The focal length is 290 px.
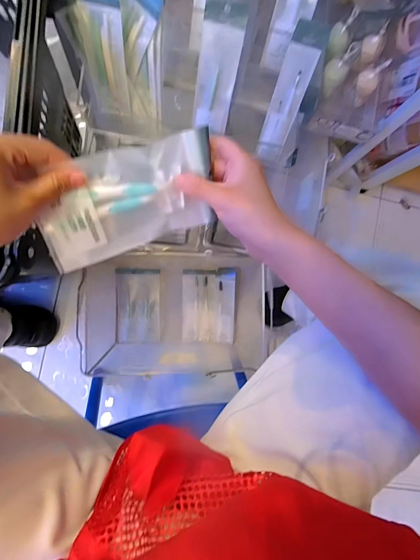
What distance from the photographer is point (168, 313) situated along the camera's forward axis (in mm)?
715

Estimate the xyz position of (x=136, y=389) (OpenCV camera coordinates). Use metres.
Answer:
(-0.179, 0.268, 0.704)

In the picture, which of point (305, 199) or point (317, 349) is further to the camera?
point (305, 199)

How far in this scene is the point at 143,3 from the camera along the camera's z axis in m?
0.367

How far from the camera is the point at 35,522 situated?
0.929ft

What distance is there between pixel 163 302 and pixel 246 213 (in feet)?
1.645

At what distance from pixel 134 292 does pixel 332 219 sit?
0.543m

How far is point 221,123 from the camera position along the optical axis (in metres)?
0.484

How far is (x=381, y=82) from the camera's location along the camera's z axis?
2.040 feet

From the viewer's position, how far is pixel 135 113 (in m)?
0.472

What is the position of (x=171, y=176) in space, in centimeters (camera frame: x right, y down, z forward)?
(-3.7, -9.9, 27.5)

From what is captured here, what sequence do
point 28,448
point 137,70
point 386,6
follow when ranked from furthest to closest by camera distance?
point 386,6 > point 137,70 > point 28,448

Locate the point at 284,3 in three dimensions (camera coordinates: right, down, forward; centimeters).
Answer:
(10.8, -40.2, 41.8)

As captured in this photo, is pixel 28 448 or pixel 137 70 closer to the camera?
pixel 28 448

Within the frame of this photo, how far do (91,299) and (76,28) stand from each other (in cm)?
48.3

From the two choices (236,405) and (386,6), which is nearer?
(236,405)

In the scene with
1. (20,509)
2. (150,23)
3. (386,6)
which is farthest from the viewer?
(386,6)

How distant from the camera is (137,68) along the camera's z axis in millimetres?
426

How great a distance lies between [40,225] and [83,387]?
586 millimetres

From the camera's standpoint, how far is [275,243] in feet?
0.809

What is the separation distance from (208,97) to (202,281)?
394mm

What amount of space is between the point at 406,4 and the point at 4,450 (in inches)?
35.84

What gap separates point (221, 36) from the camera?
406 mm
